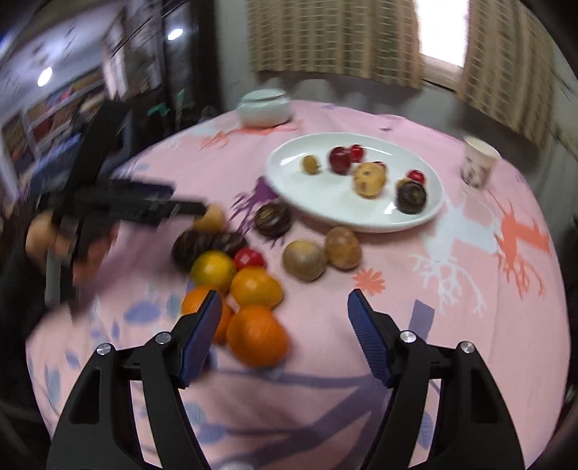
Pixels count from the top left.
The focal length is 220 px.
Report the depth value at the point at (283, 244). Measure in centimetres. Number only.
23.7
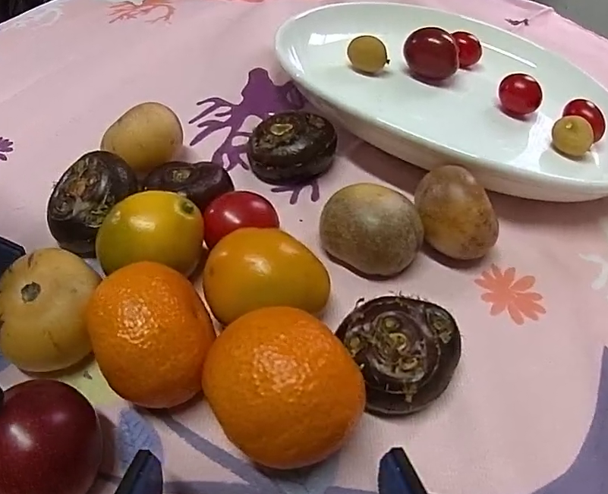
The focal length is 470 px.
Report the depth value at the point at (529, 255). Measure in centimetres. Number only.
20.4
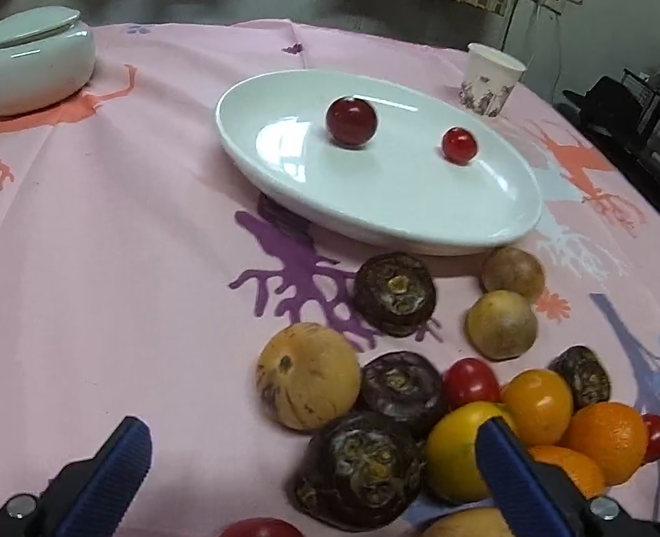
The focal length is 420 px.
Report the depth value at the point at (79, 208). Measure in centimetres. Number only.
22.1
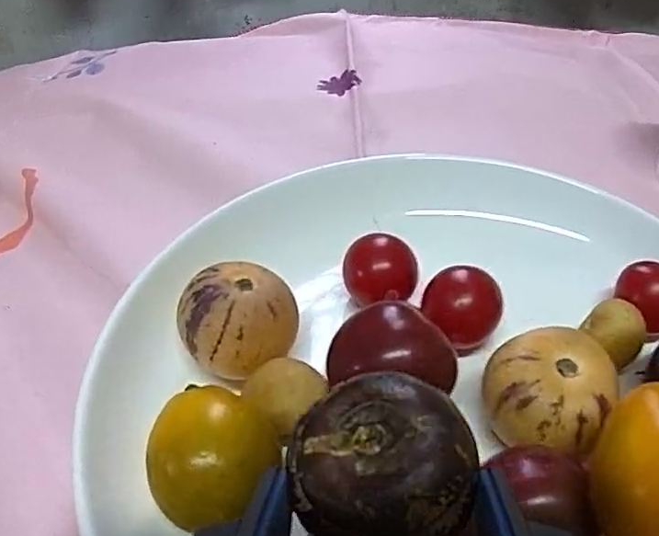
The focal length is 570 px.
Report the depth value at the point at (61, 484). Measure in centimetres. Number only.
16.8
